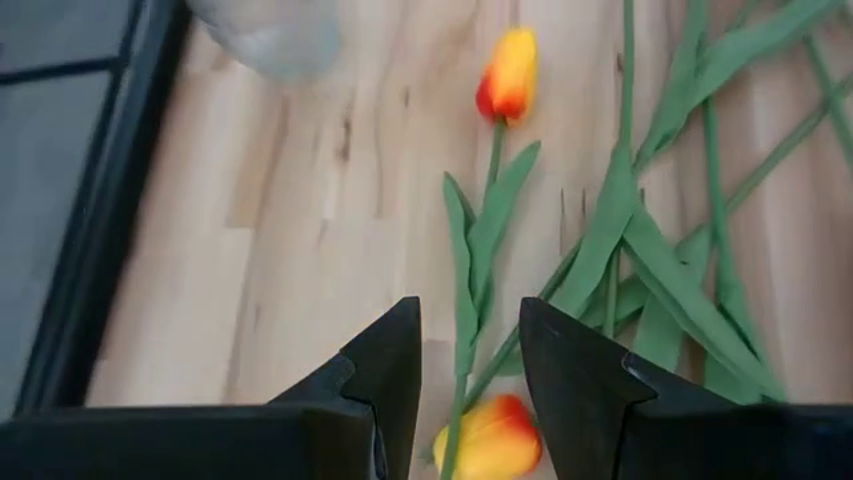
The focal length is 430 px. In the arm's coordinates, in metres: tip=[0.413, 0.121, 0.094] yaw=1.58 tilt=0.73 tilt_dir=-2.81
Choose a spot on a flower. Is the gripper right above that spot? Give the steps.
Flower: pixel (508, 84)
Going straight down, the gripper lands at: (509, 352)
Gap right in the image ≈ 0.009 m
Gap up in the image ≈ 0.128 m
Image right, in the arm's axes = (cos(yaw), sin(yaw)) = (cos(1.58), sin(1.58)) = (-0.009, 1.000)
Image up, in the arm's axes = (-sin(yaw), cos(yaw)) = (-1.000, -0.009)
Move = gap right × image right + gap up × image up = 0.009 × (-0.009, 1.000) + 0.128 × (-1.000, -0.009) = (-0.128, 0.008) m
New position = tip + move = (0.413, 0.121) + (-0.128, 0.008) = (0.285, 0.129) m
Length of the move = √((-0.128)² + 0.008²) = 0.128 m
Lined up (within 0.02 m)? 0.128 ≥ 0.02, so no
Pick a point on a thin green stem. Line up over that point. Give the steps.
Thin green stem: pixel (451, 448)
Going straight down, the gripper lands at: (509, 352)
Gap right in the image ≈ -0.024 m
Gap up in the image ≈ -0.040 m
Image right, in the arm's axes = (cos(yaw), sin(yaw)) = (cos(1.58), sin(1.58)) = (-0.009, 1.000)
Image up, in the arm's axes = (-sin(yaw), cos(yaw)) = (-1.000, -0.009)
Move = gap right × image right + gap up × image up = -0.024 × (-0.009, 1.000) + (-0.040) × (-1.000, -0.009) = (0.040, -0.024) m
New position = tip + move = (0.413, 0.121) + (0.040, -0.024) = (0.453, 0.097) m
Length of the move = √(0.040² + (-0.024)²) = 0.047 m
Lined up before moving (within 0.02 m)? 0.047 ≥ 0.02, so no
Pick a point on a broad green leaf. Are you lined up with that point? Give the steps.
Broad green leaf: pixel (467, 312)
Going straight down, the gripper lands at: (509, 352)
Gap right in the image ≈ -0.019 m
Gap up in the image ≈ 0.019 m
Image right, in the arm's axes = (cos(yaw), sin(yaw)) = (cos(1.58), sin(1.58)) = (-0.009, 1.000)
Image up, in the arm's axes = (-sin(yaw), cos(yaw)) = (-1.000, -0.009)
Move = gap right × image right + gap up × image up = -0.019 × (-0.009, 1.000) + 0.019 × (-1.000, -0.009) = (-0.019, -0.019) m
New position = tip + move = (0.413, 0.121) + (-0.019, -0.019) = (0.394, 0.102) m
Length of the move = √((-0.019)² + (-0.019)²) = 0.027 m
Lined up (within 0.02 m)? 0.027 ≥ 0.02, so no
